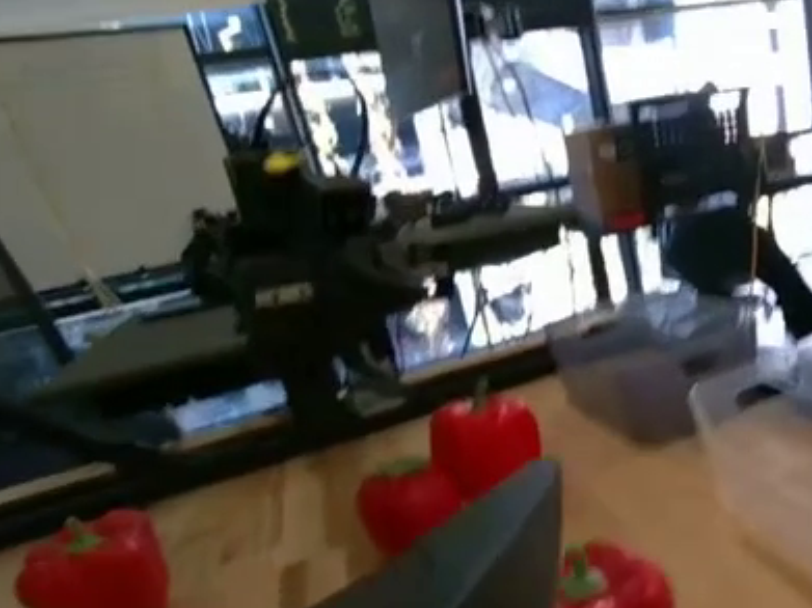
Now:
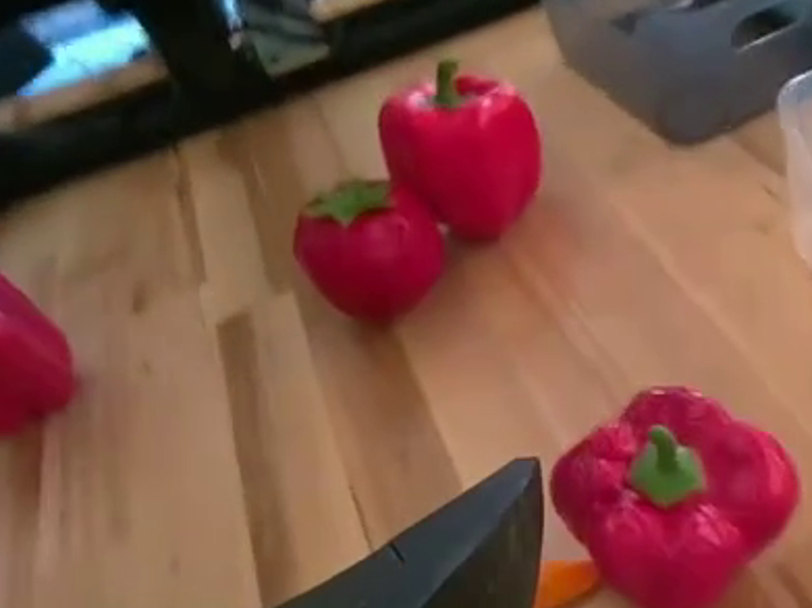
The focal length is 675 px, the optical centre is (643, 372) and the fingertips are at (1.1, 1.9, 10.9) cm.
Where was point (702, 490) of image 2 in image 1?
[603, 591]
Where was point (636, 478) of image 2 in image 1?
[562, 587]
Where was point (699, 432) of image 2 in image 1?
[603, 557]
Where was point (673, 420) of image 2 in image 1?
[588, 551]
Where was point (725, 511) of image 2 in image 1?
[616, 601]
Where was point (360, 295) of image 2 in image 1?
[395, 530]
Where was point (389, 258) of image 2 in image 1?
[421, 501]
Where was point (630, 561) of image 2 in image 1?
out of view
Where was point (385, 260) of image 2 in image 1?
[418, 503]
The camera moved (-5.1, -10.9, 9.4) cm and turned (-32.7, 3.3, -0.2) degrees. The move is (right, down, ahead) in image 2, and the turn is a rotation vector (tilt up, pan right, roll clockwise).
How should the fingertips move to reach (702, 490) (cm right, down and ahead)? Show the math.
Same point in image 1: (603, 591)
Lens distortion: small
Without the rotation = (603, 591) rotated by (32.7, -3.3, 0.2) degrees = (564, 194)
Disparity in y = 194 - 490 = -296 px
Pixels from centre = 194 - 372 = -178 px
Depth = (focal length * move down - pixels from centre * move ahead) / disparity = (675 * (-10.9) - (-178) * 9.4) / (-296) = (-7357.5 - (-1673.2)) / (-296) = -5684.3 / (-296) = 19.2 cm
Right of the camera = (x - centre x) * depth / focal length = (702 - 643) * 19.2 / 675 = 1.7 cm
Down from the camera = (y - centre y) * depth / focal length = (490 - 372) * 19.2 / 675 = 3.4 cm
From the fingertips = (right, down, depth) - fingertips = (1.7, 3.4, 19.2) - (1.1, 1.9, 10.9) = (0.6, 1.5, 8.3) cm
Is that point where the fingertips would close? no
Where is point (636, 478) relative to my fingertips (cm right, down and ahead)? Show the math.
Same point in image 1: (562, 587)
Lens distortion: small
Without the rotation = (562, 587) rotated by (32.7, -3.3, 0.2) degrees = (522, 190)
Disparity in y = 190 - 478 = -288 px
Pixels from centre = 190 - 372 = -182 px
Depth = (focal length * move down - pixels from centre * move ahead) / disparity = (675 * (-10.9) - (-182) * 9.4) / (-288) = (-7357.5 - (-1710.8)) / (-288) = -5646.7 / (-288) = 19.6 cm
Right of the camera = (x - centre x) * depth / focal length = (636 - 643) * 19.6 / 675 = -0.2 cm
Down from the camera = (y - centre y) * depth / focal length = (478 - 372) * 19.6 / 675 = 3.1 cm
From the fingertips = (right, down, depth) - fingertips = (-0.2, 3.1, 19.6) - (1.1, 1.9, 10.9) = (-1.3, 1.2, 8.7) cm
Is that point where the fingertips would close? no
